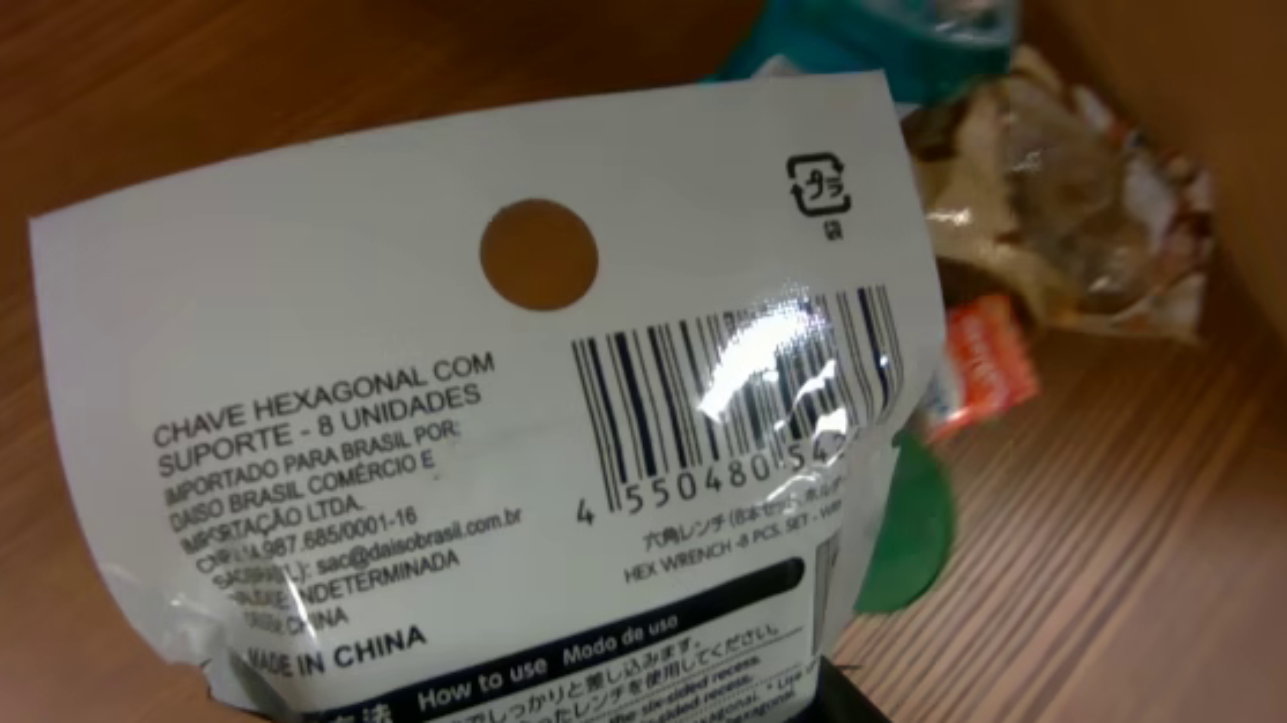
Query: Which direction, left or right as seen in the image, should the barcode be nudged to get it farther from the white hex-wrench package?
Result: Right.
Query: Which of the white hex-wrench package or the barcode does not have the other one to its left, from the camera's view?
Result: The white hex-wrench package.
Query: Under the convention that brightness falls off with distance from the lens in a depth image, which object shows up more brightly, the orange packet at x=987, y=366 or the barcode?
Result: The barcode.
